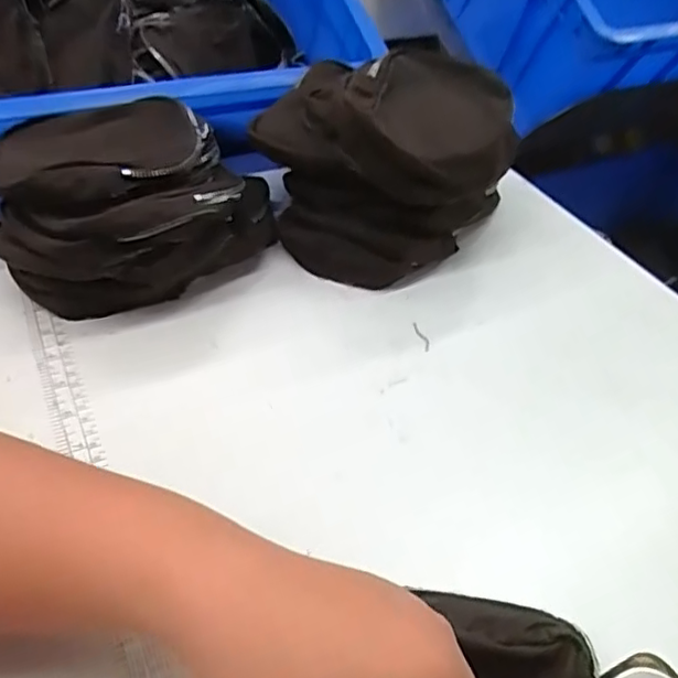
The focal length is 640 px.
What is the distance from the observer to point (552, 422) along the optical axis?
0.433 m

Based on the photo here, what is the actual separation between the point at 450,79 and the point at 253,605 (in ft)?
1.422

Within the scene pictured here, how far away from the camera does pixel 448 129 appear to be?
47.9 cm

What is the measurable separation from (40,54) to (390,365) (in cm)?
44.7

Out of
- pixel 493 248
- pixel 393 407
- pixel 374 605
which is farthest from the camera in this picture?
pixel 493 248

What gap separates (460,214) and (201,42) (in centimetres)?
31.2

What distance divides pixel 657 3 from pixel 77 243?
45.55 inches

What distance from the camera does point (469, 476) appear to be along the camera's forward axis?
1.287 feet

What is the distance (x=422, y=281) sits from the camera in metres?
0.491

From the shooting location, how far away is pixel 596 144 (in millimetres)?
1005

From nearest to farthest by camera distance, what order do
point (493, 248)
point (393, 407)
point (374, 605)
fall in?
point (374, 605), point (393, 407), point (493, 248)

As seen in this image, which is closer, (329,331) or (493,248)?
(329,331)

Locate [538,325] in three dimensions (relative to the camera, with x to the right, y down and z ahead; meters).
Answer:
(0.149, -0.010, 0.473)

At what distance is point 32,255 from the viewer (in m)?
0.417

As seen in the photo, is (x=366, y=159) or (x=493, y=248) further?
(x=493, y=248)

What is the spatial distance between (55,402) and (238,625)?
0.227 metres

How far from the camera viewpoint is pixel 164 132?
1.563ft

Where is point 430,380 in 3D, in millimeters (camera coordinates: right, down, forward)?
(60, 27, 417)

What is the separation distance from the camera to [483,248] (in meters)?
0.521

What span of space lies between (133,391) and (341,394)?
0.412 feet

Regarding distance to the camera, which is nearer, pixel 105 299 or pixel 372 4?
pixel 105 299

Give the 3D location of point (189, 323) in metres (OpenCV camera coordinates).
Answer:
(-0.102, -0.011, 0.435)

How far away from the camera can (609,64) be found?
29.72 inches
